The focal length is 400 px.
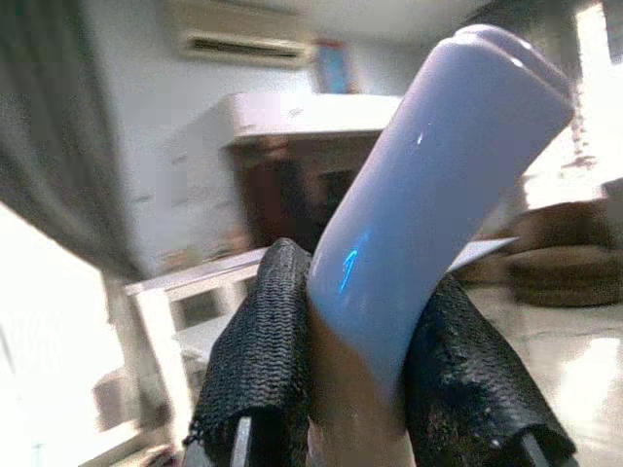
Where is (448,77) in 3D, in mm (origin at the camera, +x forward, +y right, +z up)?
(66, 23, 26)

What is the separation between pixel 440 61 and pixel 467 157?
0.076ft

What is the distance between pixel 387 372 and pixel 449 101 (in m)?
0.05

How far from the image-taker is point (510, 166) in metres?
0.07

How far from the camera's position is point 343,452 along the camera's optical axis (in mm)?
79

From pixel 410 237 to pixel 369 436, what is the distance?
3.9 centimetres

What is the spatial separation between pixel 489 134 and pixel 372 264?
28mm

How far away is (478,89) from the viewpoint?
6.3cm

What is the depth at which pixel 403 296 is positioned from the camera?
6.6 cm

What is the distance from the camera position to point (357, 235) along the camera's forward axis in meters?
0.07

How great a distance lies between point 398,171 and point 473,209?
0.01 meters

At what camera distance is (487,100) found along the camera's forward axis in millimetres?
63

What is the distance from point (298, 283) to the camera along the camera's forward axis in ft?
0.27

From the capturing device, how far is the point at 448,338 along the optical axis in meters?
0.06

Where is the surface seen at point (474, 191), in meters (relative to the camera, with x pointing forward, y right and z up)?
(0.065, 0.027, 0.007)

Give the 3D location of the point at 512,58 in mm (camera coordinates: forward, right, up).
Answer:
(62, 32, 27)

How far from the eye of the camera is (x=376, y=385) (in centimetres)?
6.9
